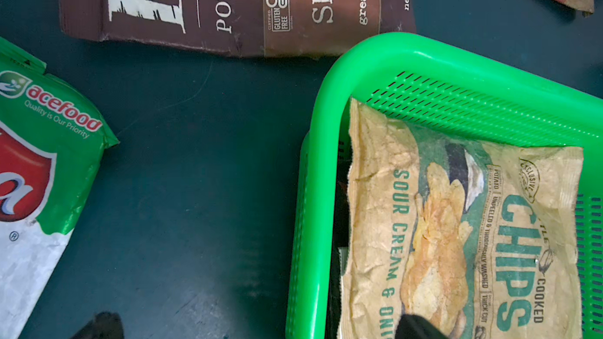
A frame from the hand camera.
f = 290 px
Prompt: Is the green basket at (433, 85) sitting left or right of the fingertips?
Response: Right, judging by the image.

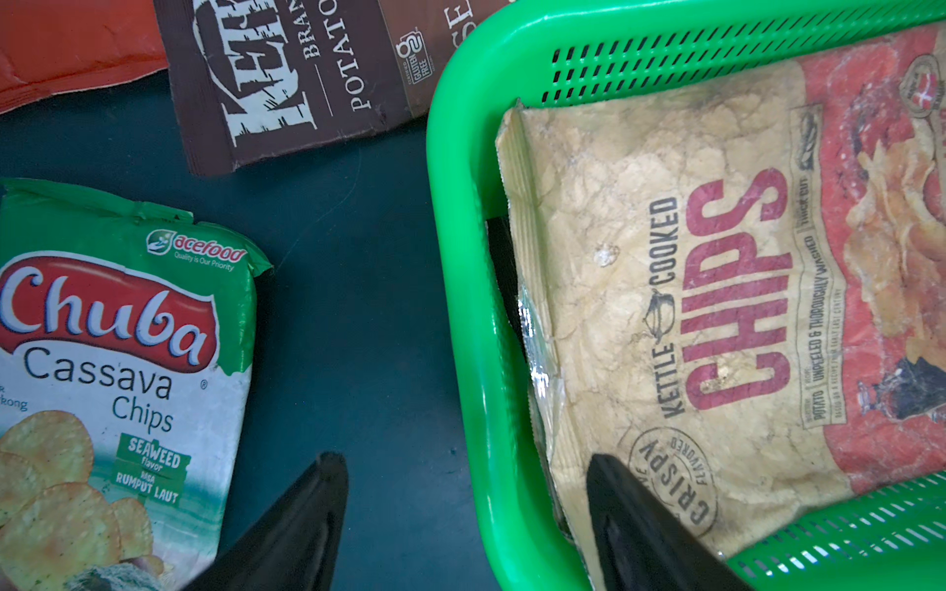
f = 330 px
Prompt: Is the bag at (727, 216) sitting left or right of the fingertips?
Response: Right, judging by the image.

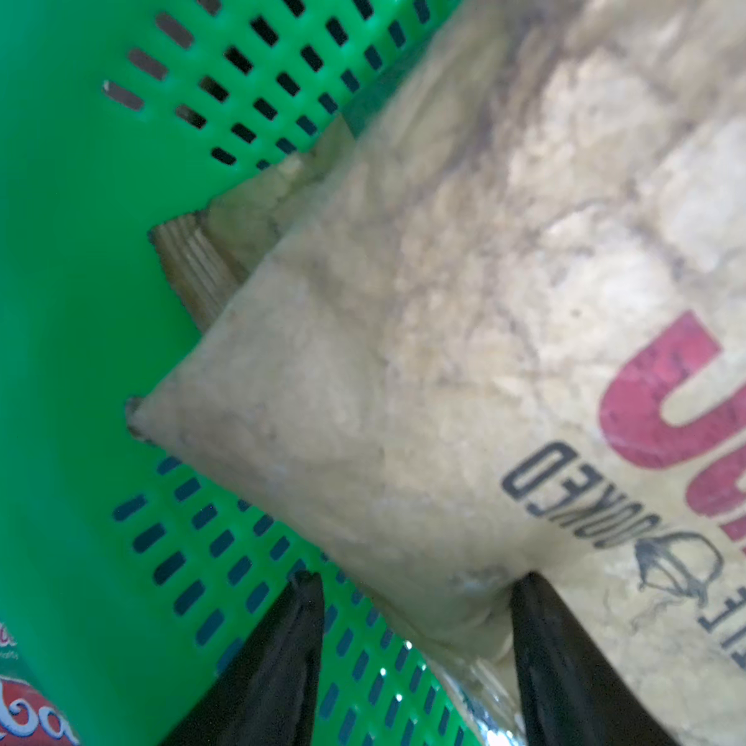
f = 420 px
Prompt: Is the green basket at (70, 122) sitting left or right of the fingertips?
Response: Left, judging by the image.

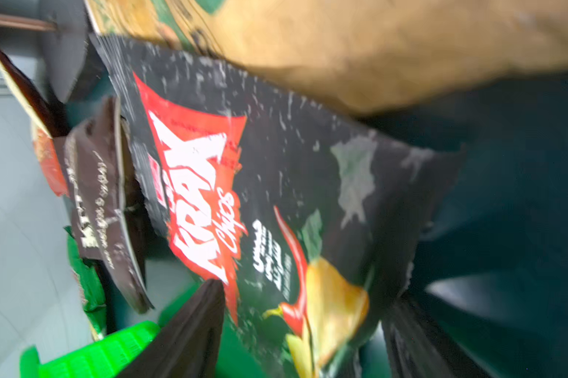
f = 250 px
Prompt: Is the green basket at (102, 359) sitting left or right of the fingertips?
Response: Left, judging by the image.

